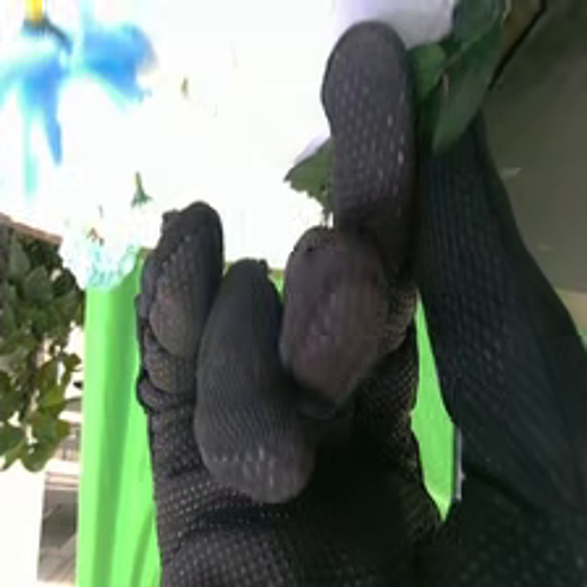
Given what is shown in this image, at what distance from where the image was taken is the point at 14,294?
86.87 inches

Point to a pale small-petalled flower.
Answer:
(98, 250)

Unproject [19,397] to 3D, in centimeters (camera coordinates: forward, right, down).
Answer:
(229.3, -216.0, 46.3)

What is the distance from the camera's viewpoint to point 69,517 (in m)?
3.004

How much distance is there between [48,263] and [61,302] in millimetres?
193

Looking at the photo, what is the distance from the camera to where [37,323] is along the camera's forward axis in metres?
2.268

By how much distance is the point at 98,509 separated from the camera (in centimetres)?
112.6

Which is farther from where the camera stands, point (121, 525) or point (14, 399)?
point (14, 399)

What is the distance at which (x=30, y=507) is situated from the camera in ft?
8.769

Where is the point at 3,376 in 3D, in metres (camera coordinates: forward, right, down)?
(2.196, -2.183, 0.355)

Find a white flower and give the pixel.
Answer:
(391,17)

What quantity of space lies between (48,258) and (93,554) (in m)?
1.814

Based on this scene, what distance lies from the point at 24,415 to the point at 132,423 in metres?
1.883

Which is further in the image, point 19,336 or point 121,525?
point 19,336

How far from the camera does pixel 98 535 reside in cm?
112.0

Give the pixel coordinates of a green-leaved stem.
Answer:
(459,90)

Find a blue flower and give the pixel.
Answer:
(111, 58)

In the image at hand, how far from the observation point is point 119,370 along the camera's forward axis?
3.832 feet

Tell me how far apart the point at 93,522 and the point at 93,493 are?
2.36 inches

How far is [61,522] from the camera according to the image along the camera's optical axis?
298.4 centimetres
